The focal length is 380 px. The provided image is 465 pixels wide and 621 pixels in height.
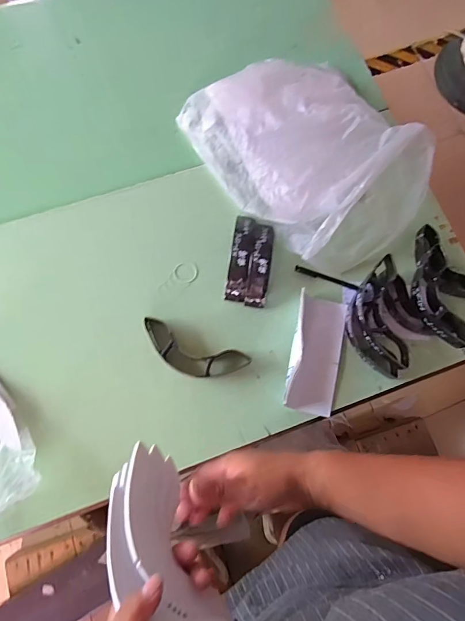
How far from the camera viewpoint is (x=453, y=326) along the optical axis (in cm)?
64.1

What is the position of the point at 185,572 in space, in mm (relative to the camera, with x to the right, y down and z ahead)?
(-41, 231, 335)

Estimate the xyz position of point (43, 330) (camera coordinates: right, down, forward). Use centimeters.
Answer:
(-33.3, 3.5, 66.8)

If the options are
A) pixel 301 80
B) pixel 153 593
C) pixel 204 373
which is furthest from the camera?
pixel 301 80

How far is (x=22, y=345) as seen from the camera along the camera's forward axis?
25.96 inches

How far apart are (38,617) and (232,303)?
1.134 metres

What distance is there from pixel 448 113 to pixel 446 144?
0.121m

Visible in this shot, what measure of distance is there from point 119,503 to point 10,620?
1.144 m

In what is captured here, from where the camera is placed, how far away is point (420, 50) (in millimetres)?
1604

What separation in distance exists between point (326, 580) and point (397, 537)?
202 millimetres

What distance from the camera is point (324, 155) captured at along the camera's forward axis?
0.660 m

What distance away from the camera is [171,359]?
0.636 meters

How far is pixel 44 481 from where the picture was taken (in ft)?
2.035

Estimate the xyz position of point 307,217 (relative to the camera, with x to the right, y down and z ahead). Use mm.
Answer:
(125, -155, 632)

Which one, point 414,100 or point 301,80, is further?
point 414,100

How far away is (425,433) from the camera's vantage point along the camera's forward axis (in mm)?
1244

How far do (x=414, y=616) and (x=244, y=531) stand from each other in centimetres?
64.0

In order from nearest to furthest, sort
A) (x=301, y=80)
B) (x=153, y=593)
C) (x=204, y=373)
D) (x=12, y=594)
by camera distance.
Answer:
(x=153, y=593)
(x=204, y=373)
(x=301, y=80)
(x=12, y=594)

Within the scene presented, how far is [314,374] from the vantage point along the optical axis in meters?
0.662

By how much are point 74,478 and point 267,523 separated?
72.6 cm

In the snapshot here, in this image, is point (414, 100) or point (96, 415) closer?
point (96, 415)

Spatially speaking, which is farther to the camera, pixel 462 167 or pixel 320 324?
pixel 462 167

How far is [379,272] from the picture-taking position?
2.237 ft
